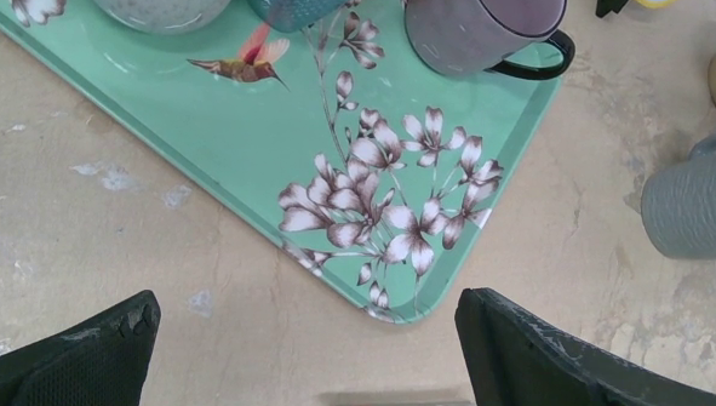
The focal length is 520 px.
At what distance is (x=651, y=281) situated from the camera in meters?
0.50

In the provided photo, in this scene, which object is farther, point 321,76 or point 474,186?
point 474,186

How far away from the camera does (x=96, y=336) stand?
109 millimetres

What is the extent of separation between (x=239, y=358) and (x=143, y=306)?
0.673 feet

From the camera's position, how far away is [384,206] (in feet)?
1.26

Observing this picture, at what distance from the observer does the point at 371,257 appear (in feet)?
1.23

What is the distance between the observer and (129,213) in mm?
312

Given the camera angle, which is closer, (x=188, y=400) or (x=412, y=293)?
(x=188, y=400)

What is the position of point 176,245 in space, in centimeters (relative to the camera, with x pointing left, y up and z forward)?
(11.3, -2.6, 32.1)

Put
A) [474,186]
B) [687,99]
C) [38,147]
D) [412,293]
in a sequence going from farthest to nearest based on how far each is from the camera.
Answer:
1. [687,99]
2. [474,186]
3. [412,293]
4. [38,147]

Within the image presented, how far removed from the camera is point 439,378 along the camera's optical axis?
0.39 m

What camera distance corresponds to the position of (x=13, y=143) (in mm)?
291

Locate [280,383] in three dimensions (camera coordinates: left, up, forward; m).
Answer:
(0.051, -0.118, 0.336)

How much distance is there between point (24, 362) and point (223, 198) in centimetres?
23.5

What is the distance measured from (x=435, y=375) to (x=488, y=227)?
12.6 cm

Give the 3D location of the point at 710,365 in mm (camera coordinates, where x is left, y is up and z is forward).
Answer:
(-352, -162, 520)

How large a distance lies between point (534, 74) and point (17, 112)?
358 millimetres

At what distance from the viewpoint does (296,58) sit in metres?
0.37

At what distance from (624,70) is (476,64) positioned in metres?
0.22

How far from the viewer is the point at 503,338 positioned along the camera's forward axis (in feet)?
0.41

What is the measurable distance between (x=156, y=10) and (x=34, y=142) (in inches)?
4.16

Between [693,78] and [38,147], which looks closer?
[38,147]

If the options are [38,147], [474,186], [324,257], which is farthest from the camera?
[474,186]
